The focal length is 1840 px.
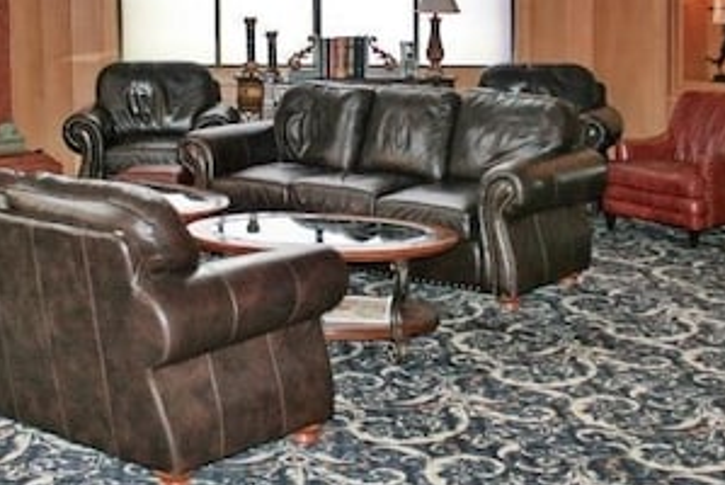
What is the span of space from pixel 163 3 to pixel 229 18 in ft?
1.51

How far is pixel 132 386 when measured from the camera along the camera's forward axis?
6099 mm

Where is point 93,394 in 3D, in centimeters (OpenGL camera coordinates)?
(-92, -52, -628)

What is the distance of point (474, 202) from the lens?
8.93 meters

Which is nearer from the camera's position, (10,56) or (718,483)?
(718,483)

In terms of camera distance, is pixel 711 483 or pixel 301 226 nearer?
pixel 711 483

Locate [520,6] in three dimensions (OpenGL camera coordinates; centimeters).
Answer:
(108, 161, -1250)

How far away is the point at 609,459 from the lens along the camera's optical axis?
254 inches

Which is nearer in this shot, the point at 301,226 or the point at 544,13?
the point at 301,226

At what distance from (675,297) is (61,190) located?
153 inches

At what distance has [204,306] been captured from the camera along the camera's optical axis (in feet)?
19.7

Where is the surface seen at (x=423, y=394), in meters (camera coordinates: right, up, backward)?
(0.24, -0.60, -7.31)

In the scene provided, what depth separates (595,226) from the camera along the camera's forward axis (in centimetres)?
1112

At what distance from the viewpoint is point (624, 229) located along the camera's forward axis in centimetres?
1102

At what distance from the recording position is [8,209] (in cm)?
641

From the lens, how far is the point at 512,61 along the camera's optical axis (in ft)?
41.3

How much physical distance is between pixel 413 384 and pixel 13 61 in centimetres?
546

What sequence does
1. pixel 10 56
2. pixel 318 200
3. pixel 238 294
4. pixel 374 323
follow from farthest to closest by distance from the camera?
pixel 10 56, pixel 318 200, pixel 374 323, pixel 238 294

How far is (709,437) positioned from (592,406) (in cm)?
56

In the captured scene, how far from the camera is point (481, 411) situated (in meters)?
7.08

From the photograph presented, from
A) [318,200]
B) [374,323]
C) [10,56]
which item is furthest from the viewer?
[10,56]

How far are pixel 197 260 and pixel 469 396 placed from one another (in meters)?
1.63

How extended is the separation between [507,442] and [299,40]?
633 cm
